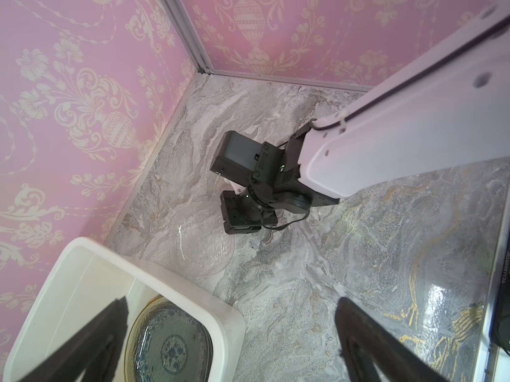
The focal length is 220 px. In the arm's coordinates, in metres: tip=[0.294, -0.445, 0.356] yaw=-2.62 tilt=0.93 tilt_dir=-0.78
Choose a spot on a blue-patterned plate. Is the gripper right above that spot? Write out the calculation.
Blue-patterned plate: at (172, 344)
Going straight down, the gripper lands at: (292, 293)
Error right in the image ≈ -0.212 m
Error up in the image ≈ -0.073 m
Image right, in the arm's axes = (cos(yaw), sin(yaw)) = (cos(-2.62), sin(-2.62)) = (-0.867, -0.498)
Image up, in the arm's axes = (-sin(yaw), cos(yaw)) = (0.498, -0.867)
Move = error right × image right + error up × image up = -0.212 × (-0.867, -0.498) + (-0.073) × (0.498, -0.867) = (0.147, 0.169) m
Goal = tip + move = (0.294, -0.445) + (0.147, 0.169) = (0.441, -0.276) m
Length of the move = √(0.147² + 0.169²) = 0.224 m
Lined up (within 0.02 m)? 0.224 ≥ 0.02, so no
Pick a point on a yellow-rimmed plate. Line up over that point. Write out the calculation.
Yellow-rimmed plate: at (147, 312)
Going straight down, the gripper lands at: (292, 293)
Error right in the image ≈ -0.260 m
Error up in the image ≈ -0.026 m
Image right, in the arm's axes = (cos(yaw), sin(yaw)) = (cos(-2.62), sin(-2.62)) = (-0.867, -0.498)
Image up, in the arm's axes = (-sin(yaw), cos(yaw)) = (0.498, -0.867)
Move = error right × image right + error up × image up = -0.260 × (-0.867, -0.498) + (-0.026) × (0.498, -0.867) = (0.212, 0.152) m
Goal = tip + move = (0.294, -0.445) + (0.212, 0.152) = (0.506, -0.293) m
Length of the move = √(0.212² + 0.152²) = 0.261 m
Lined up before the move (within 0.02 m)? 0.261 ≥ 0.02, so no
